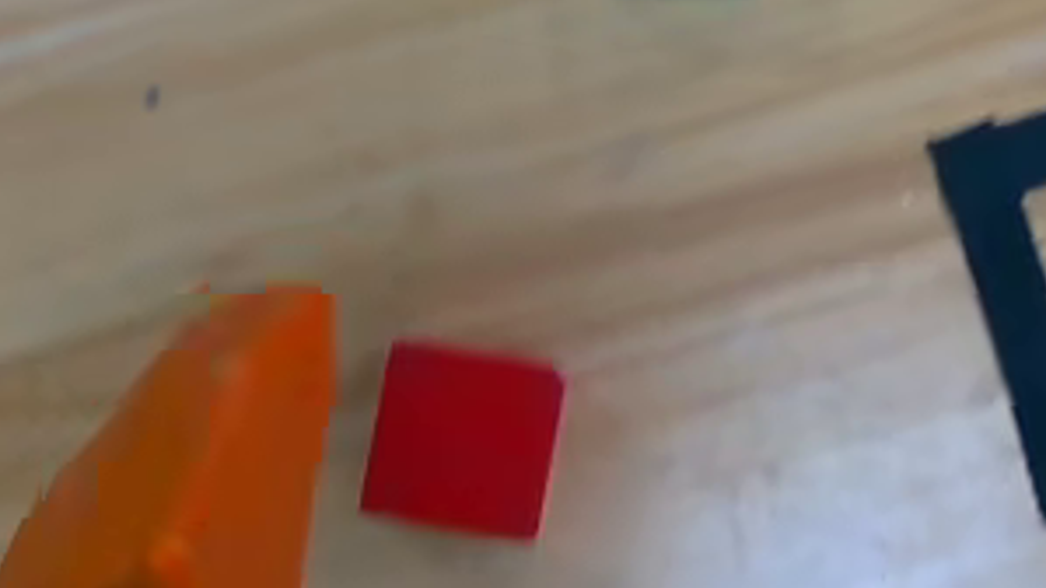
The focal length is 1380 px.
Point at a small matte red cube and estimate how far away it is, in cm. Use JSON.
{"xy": [467, 421], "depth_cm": 30.7}
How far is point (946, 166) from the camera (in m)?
0.36
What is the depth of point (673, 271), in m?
0.35
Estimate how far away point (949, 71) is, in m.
0.36
